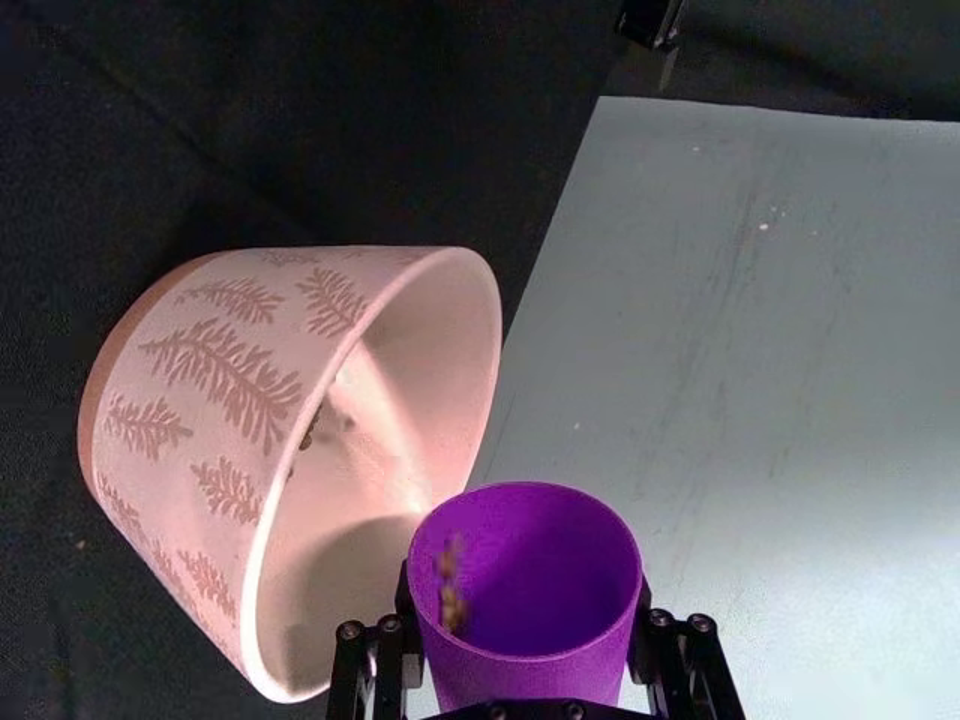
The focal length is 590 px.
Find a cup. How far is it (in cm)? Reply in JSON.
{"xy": [285, 405], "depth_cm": 12.0}
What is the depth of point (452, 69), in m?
0.280
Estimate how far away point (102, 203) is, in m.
0.147
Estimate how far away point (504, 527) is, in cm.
16.2
